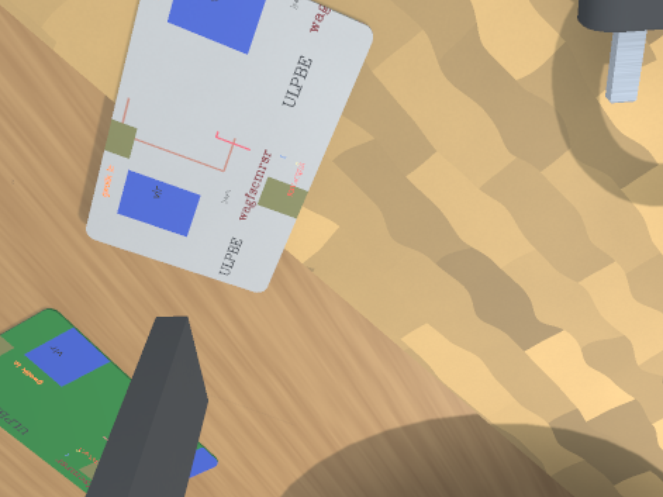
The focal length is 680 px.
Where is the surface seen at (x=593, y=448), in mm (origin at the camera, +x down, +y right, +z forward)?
(73, 95, 240)

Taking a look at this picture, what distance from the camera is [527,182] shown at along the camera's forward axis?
184 mm

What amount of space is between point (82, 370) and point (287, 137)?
11.2 centimetres

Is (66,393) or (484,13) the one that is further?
(66,393)

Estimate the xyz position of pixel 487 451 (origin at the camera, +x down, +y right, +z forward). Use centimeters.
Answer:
(7.5, 5.8, 24.7)

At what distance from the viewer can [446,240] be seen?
19.5cm

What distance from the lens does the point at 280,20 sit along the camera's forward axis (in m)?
0.16

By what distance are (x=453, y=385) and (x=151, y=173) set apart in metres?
0.12

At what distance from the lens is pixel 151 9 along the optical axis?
6.39 inches

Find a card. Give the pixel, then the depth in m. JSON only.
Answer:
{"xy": [223, 130], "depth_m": 0.178}

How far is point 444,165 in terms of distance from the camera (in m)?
0.18

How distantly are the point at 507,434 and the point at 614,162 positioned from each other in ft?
0.35

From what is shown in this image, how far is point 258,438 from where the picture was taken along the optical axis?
0.808 feet

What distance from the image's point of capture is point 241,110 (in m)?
0.17

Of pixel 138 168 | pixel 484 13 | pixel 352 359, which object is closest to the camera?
pixel 484 13

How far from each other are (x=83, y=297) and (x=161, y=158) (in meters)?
0.06

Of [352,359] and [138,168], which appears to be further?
[352,359]

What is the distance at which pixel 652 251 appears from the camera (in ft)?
0.64
